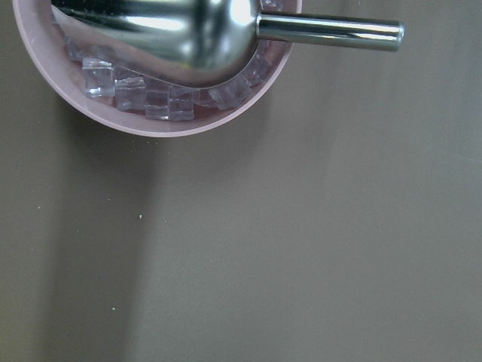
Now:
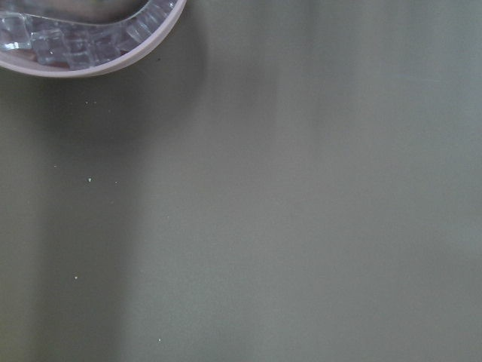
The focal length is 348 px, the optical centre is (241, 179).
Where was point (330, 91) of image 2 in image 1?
[380, 160]
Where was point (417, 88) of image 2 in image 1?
[461, 167]
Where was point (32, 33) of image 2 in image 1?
[116, 80]
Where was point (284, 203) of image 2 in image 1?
[322, 260]
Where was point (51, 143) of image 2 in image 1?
[108, 177]
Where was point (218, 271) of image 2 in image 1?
[250, 317]
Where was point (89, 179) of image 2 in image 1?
[140, 216]
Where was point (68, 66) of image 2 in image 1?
[145, 114]
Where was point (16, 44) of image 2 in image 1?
[99, 89]
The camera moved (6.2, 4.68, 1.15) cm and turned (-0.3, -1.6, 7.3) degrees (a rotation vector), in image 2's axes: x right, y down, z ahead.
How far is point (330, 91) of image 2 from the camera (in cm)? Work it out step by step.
Same point in image 1: (380, 160)
Lens distortion: small
Corrected for the turn = (380, 160) rotated by (0.3, 1.6, -7.3) degrees = (388, 140)
Parallax in x = 388 - 330 = 58 px
Pixels from centre = 388 - 241 = 147 px
Depth = (focal length * move right - pixels from centre * move ahead) / parallax = (348 * 6.2 - 147 * 1.15) / 58 = (2157.6 - 169.05) / 58 = 1988.55 / 58 = 34.3 cm
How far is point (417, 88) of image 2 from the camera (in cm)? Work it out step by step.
Same point in image 1: (461, 167)
Lens distortion: small
Corrected for the turn = (461, 167) rotated by (0.3, 1.6, -7.3) degrees = (471, 136)
Parallax in x = 471 - 417 = 54 px
Pixels from centre = 471 - 241 = 230 px
Depth = (focal length * move right - pixels from centre * move ahead) / parallax = (348 * 6.2 - 230 * 1.15) / 54 = (2157.6 - 264.5) / 54 = 1893.1 / 54 = 35.1 cm
